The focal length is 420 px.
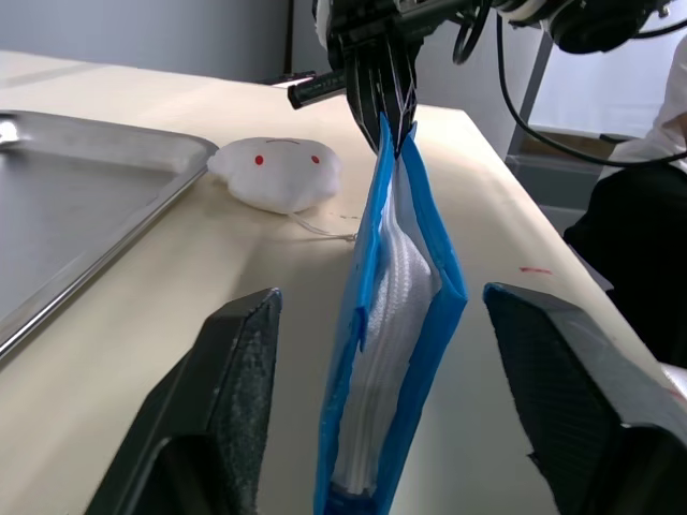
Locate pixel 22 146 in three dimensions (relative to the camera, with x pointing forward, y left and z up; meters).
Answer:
(0.327, 0.253, 0.086)

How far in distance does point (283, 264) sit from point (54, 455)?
0.134 meters

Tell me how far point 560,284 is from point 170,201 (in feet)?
0.784

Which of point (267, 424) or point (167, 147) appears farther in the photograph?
point (167, 147)

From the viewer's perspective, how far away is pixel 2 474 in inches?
5.04

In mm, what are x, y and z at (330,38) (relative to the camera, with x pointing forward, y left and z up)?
(215, 7, 112)

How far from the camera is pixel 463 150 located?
47.4 centimetres

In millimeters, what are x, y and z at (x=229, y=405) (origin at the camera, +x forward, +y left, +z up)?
(61, 17, -22)

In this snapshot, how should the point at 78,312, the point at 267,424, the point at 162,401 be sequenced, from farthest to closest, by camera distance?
the point at 78,312 → the point at 267,424 → the point at 162,401

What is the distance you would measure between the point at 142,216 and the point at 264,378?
181 millimetres

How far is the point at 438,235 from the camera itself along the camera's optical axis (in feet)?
0.396

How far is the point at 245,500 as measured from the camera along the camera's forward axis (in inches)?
2.56

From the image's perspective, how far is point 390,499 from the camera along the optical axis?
10.6cm

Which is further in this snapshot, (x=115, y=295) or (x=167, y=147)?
(x=167, y=147)

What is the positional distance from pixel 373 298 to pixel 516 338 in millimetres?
33

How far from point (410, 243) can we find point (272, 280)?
0.395 ft

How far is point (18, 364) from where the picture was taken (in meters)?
0.161

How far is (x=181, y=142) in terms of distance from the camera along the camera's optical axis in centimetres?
31.8

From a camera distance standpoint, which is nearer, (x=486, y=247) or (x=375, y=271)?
(x=375, y=271)

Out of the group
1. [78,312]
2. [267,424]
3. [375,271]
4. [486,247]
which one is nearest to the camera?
[267,424]

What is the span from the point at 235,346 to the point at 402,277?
0.164 feet

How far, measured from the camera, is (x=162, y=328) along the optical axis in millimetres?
185

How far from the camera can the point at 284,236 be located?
26.4 centimetres
